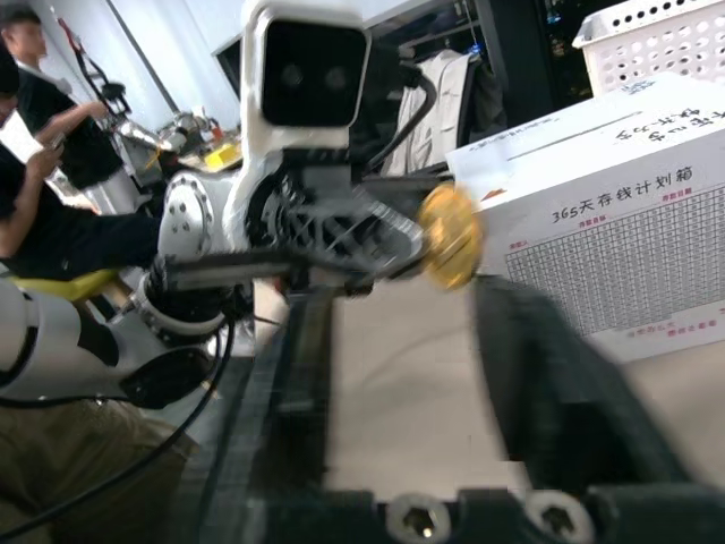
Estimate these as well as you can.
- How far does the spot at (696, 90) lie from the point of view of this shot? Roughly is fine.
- ~28 centimeters
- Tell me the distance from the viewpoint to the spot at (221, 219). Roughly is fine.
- ~28 centimeters
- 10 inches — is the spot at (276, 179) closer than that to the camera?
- yes
